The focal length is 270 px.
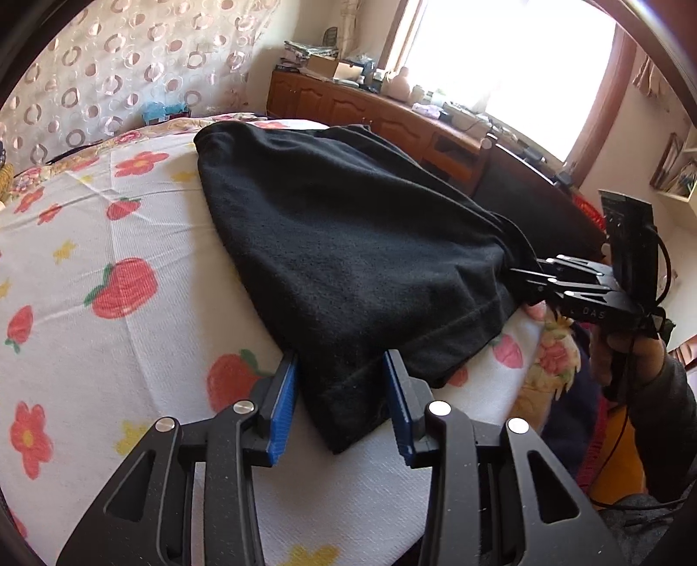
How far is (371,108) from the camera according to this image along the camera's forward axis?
1.211 meters

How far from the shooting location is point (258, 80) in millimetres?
1528

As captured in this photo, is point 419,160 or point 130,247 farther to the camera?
point 419,160

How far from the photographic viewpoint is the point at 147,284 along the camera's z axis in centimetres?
13.0

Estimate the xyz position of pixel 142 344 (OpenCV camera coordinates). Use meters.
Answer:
(-0.101, 0.026, 0.108)

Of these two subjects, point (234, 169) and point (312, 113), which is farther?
point (312, 113)

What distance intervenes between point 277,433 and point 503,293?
0.671 ft

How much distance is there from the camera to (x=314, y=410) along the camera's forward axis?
11.1cm

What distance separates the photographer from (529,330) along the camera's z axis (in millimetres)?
203

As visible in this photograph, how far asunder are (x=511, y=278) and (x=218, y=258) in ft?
0.754

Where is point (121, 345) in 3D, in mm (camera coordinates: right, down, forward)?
(-113, 27, 103)

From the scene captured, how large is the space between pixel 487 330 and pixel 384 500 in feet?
0.418

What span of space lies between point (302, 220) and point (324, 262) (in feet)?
0.151

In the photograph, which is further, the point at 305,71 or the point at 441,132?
the point at 305,71

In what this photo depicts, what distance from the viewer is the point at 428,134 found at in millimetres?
1085

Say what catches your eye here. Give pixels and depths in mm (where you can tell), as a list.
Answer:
- white strawberry-print cloth (109, 261)
- black fleece garment (349, 244): 168 mm
- wooden cabinet (370, 109): 1216 mm

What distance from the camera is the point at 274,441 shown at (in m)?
0.069

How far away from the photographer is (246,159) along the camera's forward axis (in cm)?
21.3
